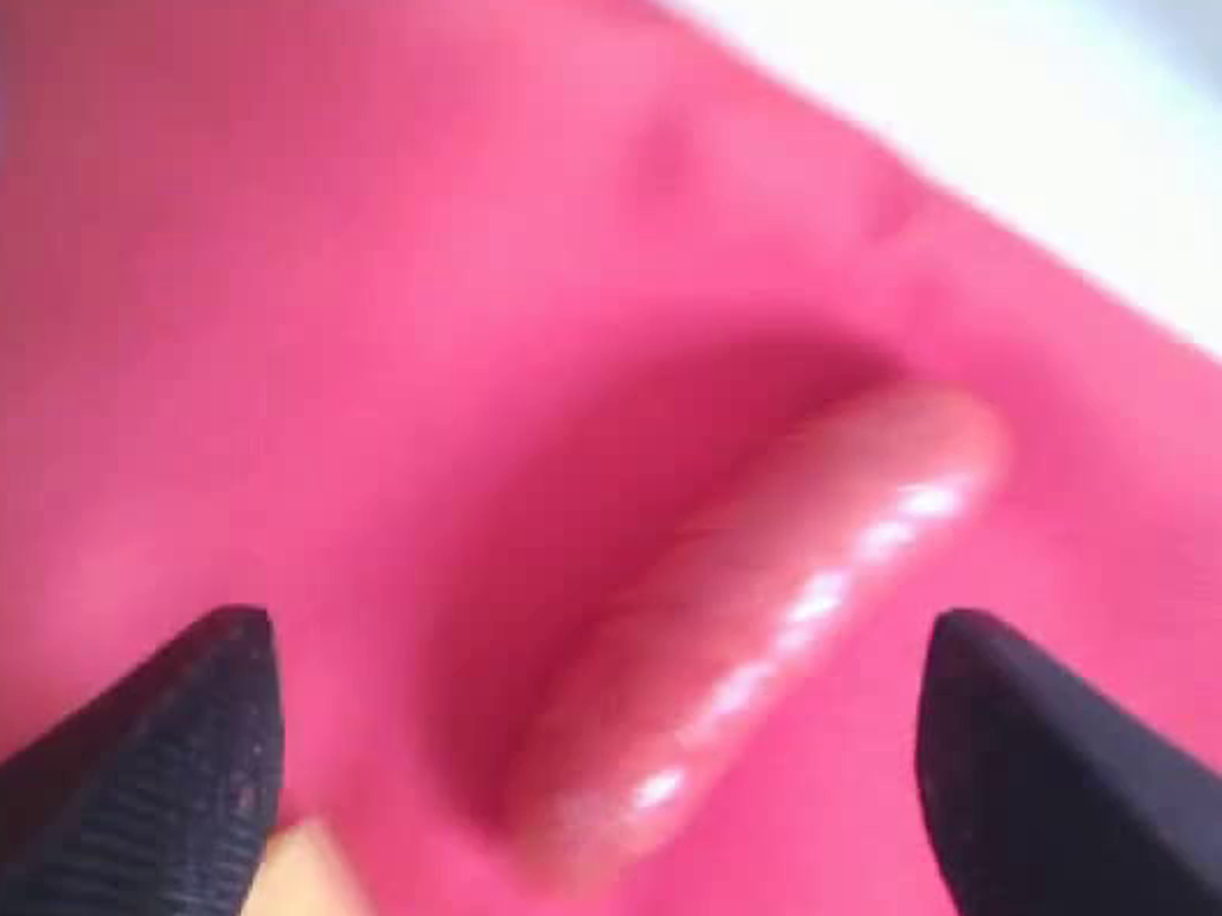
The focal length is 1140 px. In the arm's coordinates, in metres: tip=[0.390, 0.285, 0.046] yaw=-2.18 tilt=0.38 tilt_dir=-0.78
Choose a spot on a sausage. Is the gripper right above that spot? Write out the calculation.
Sausage: pixel (754, 613)
Where the gripper would land: (570, 589)
Gap right in the picture ~ 0.025 m
Gap up in the picture ~ 0.001 m
Picture right, in the arm's axes = (cos(yaw), sin(yaw)) = (cos(-2.18), sin(-2.18)) = (-0.572, -0.820)
Picture up, in the arm's axes = (-sin(yaw), cos(yaw)) = (0.820, -0.572)
Move = gap right * picture right + gap up * picture up = 0.025 * (-0.572, -0.820) + 0.001 * (0.820, -0.572) = (-0.013, -0.021) m
Goal = tip + move = (0.390, 0.285) + (-0.013, -0.021) = (0.377, 0.264) m
Length of the move = sqrt((-0.013)**2 + (-0.021)**2) = 0.025 m
Lined up (within 0.02 m)? 0.025 >= 0.02, so no
